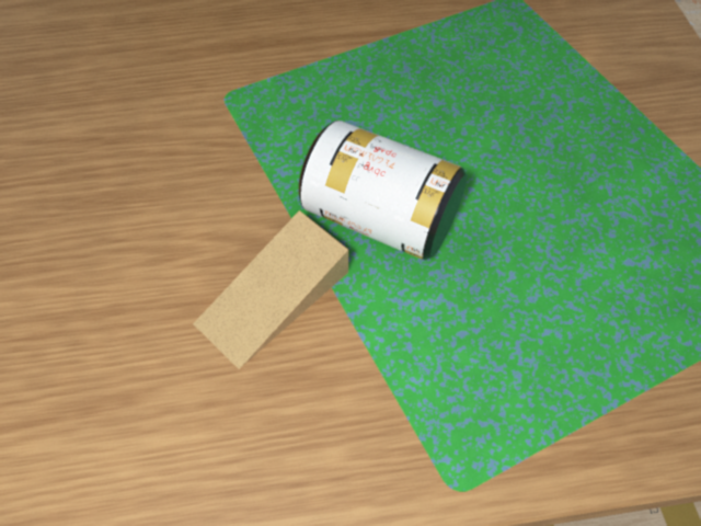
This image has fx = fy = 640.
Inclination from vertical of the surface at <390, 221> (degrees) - 22 degrees
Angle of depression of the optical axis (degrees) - 57 degrees
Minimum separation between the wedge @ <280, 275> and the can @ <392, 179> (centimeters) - 0.7 cm
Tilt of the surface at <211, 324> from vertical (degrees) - 74 degrees
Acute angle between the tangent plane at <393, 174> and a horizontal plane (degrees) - 17 degrees
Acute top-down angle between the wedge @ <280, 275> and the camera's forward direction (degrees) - 44 degrees
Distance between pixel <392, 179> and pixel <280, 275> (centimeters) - 10.7 cm
